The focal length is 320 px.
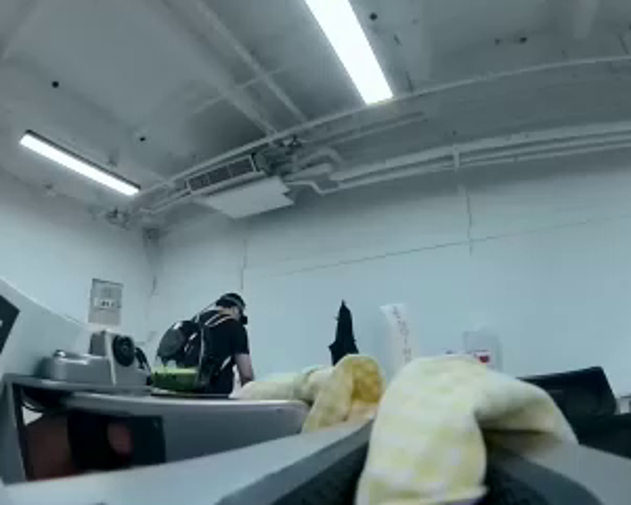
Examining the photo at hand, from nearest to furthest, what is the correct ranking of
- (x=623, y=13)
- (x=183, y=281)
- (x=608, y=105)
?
(x=623, y=13) < (x=608, y=105) < (x=183, y=281)

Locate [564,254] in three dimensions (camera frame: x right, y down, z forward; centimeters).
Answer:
(196.2, 1.6, 199.8)

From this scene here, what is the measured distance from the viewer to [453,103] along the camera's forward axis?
231.7 centimetres

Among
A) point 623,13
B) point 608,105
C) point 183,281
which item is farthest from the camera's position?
point 183,281

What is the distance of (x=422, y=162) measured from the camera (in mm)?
2389

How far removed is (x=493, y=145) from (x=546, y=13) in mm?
1268

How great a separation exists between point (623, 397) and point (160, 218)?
515.7 centimetres

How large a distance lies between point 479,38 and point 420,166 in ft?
4.069

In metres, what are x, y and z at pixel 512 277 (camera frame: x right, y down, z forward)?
(1.554, 0.209, 2.188)

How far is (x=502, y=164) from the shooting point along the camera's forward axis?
2.462 meters

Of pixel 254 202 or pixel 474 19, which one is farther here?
pixel 254 202

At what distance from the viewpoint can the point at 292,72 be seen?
8.214 feet

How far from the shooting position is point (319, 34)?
2.161 m

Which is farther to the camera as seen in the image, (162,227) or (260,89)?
(162,227)

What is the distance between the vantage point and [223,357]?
1.950 metres

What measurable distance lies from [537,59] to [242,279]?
3726 mm

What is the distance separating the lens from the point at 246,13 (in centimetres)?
202.4

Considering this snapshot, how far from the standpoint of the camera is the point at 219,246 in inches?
154.98

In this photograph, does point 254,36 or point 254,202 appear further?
point 254,202

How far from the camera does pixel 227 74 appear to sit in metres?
2.387

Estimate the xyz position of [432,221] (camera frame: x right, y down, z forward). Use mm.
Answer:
(1026, -286, 2667)

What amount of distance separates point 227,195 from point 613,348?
11.989ft

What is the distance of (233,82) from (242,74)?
11.1 centimetres
